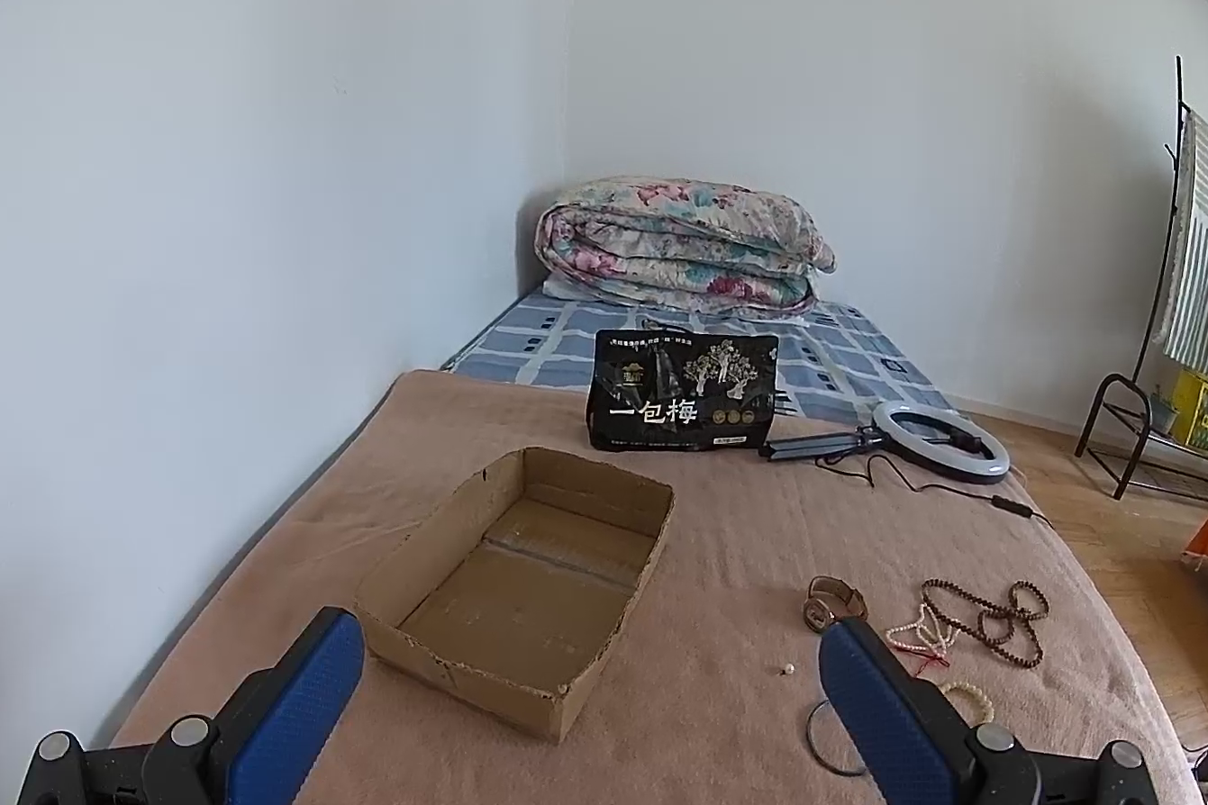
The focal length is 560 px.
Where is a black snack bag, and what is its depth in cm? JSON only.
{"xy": [666, 387], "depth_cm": 66.5}
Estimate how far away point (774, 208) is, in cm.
118.8
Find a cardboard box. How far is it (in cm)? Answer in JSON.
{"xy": [505, 599], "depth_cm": 44.7}
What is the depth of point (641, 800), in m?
0.303
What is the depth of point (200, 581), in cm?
41.5
